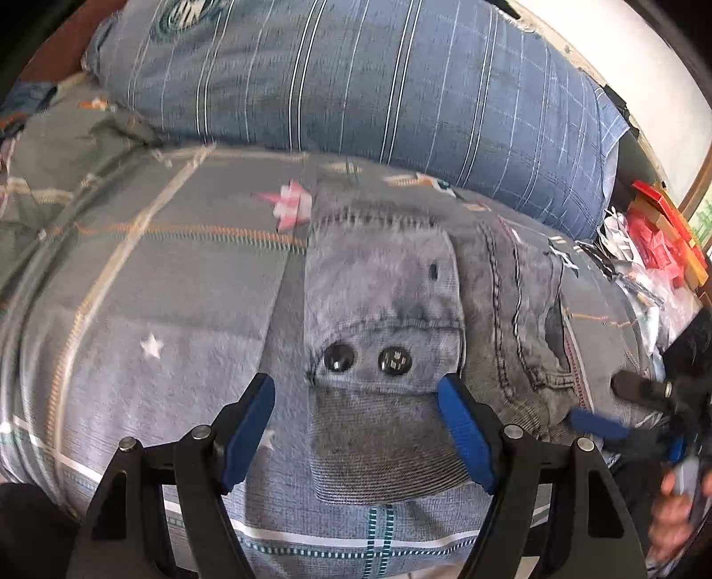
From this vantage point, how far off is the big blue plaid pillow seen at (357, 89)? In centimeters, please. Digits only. 33.9
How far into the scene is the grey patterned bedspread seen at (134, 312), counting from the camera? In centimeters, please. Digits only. 16.6
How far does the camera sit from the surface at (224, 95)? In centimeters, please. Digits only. 30.2
